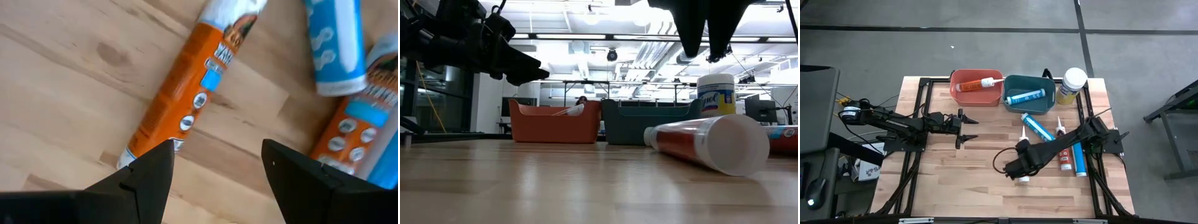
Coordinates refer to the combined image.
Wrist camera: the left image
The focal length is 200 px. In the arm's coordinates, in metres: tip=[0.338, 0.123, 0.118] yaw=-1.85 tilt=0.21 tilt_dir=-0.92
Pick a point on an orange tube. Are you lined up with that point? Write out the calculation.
Orange tube: pixel (186, 93)
Where the gripper would land: (202, 114)
Gap right in the image ≈ -0.017 m
Gap up in the image ≈ 0.021 m
Image right, in the arm's axes = (cos(yaw), sin(yaw)) = (cos(-1.85), sin(-1.85)) = (-0.276, -0.961)
Image up, in the arm's axes = (-sin(yaw), cos(yaw)) = (0.961, -0.276)
Move = gap right × image right + gap up × image up = -0.017 × (-0.276, -0.961) + 0.021 × (0.961, -0.276) = (0.025, 0.011) m
Goal = tip + move = (0.338, 0.123) + (0.025, 0.011) = (0.363, 0.134) m
Distance to move = √(0.025² + 0.011²) = 0.027 m
Lined up (within 0.02 m)? 0.027 ≥ 0.02, so no
